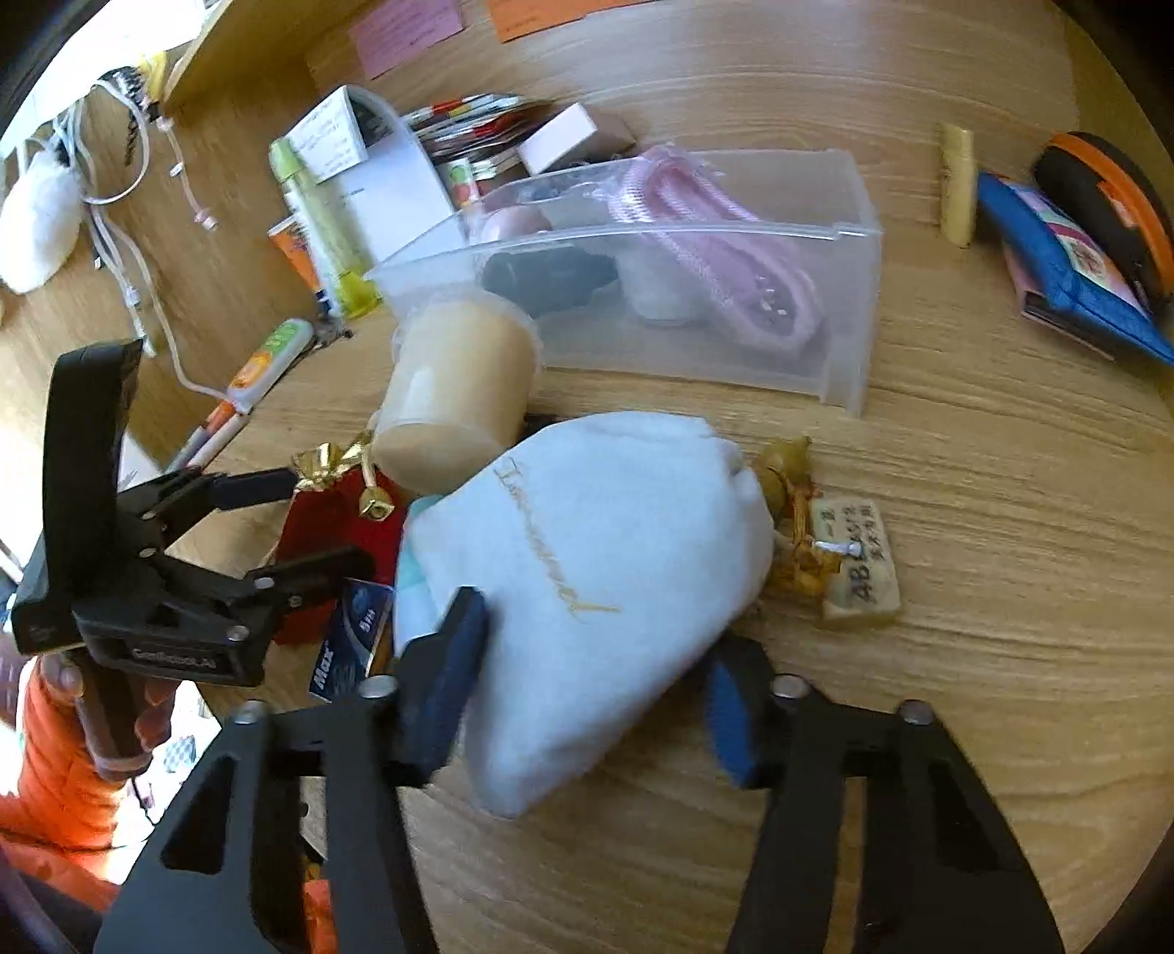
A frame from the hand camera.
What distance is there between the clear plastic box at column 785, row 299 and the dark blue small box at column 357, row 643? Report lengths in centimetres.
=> 19.3 centimeters
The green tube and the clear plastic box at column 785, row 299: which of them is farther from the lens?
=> the green tube
